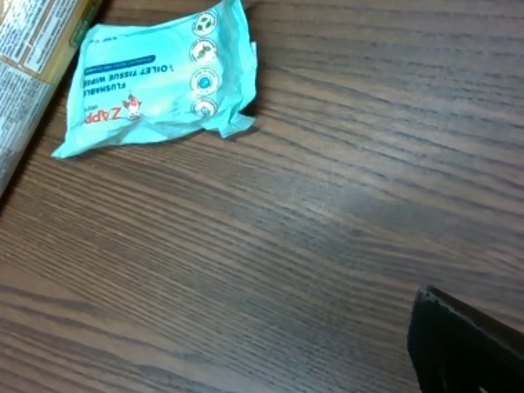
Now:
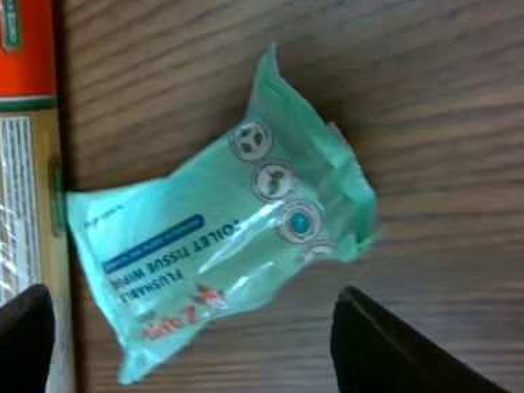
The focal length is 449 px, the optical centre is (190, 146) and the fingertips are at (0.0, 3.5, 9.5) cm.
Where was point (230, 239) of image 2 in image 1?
[162, 74]
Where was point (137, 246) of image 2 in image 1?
[111, 63]
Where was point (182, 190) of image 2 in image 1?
[154, 39]
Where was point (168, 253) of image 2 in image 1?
[125, 71]
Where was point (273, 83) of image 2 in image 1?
[234, 1]
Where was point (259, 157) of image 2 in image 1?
[203, 35]
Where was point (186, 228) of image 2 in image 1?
[144, 60]
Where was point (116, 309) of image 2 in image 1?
[77, 100]
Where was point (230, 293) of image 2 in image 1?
[144, 106]
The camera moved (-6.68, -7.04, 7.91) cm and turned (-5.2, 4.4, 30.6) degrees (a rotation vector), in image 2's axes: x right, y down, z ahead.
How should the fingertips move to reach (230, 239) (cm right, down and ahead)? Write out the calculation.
Match in image 1: (162, 74)
Lens distortion: small
With the camera's turn undone = (162, 74) rotated by (5.2, -4.4, -30.6) degrees = (83, 67)
Disparity in y = 67 − 239 = -172 px
Pixels from centre = 67 − 146 = -79 px
Depth = (focal length × move down − pixels from centre × move ahead) ÷ disparity = (449 × (-7.04) − (-79) × 7.91) ÷ (-172) = (-3160.96 − (-624.89)) ÷ (-172) = -2536.07 ÷ (-172) = 14.7 cm
Right of the camera = (x − centre x) × depth ÷ focal length = (230 − 190) × 14.7 ÷ 449 = 1.3 cm
Down from the camera = (y − centre y) × depth ÷ focal length = (239 − 146) × 14.7 ÷ 449 = 3.0 cm
Offset = (right, down, depth) − fingertips = (1.3, 3.0, 14.7) − (0.0, 3.5, 9.5) = (1.3, -0.5, 5.2) cm
If I closed now, would that point be between the fingertips? no
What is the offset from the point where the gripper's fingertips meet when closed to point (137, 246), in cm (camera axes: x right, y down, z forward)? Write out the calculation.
Match in image 1: (111, 63)
Lens distortion: small
With the camera's turn undone = (111, 63) rotated by (5.2, -4.4, -30.6) degrees = (31, 83)
Disparity in y = 83 − 246 = -163 px
Pixels from centre = 83 − 146 = -63 px
Depth = (focal length × move down − pixels from centre × move ahead) ÷ disparity = (449 × (-7.04) − (-63) × 7.91) ÷ (-163) = (-3160.96 − (-498.33)) ÷ (-163) = -2662.63 ÷ (-163) = 16.3 cm
Right of the camera = (x − centre x) × depth ÷ focal length = (137 − 190) × 16.3 ÷ 449 = -1.9 cm
Down from the camera = (y − centre y) × depth ÷ focal length = (246 − 146) × 16.3 ÷ 449 = 3.6 cm
Offset = (right, down, depth) − fingertips = (-1.9, 3.6, 16.3) − (0.0, 3.5, 9.5) = (-1.9, 0.1, 6.8) cm
If I closed now, would that point be between the fingertips? no
